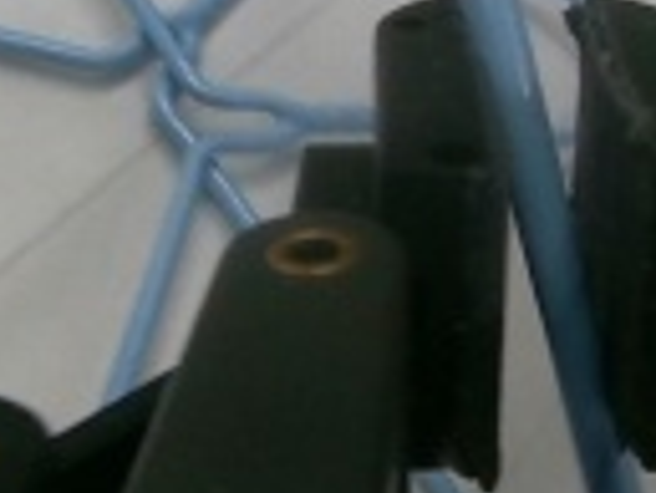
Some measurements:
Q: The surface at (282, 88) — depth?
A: 229 millimetres.
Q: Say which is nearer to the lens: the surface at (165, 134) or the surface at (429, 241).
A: The surface at (429, 241).
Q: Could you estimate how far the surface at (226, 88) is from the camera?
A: 222 millimetres.
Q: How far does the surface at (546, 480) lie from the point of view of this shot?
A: 205 millimetres.
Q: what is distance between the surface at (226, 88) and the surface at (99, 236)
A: 40 millimetres.
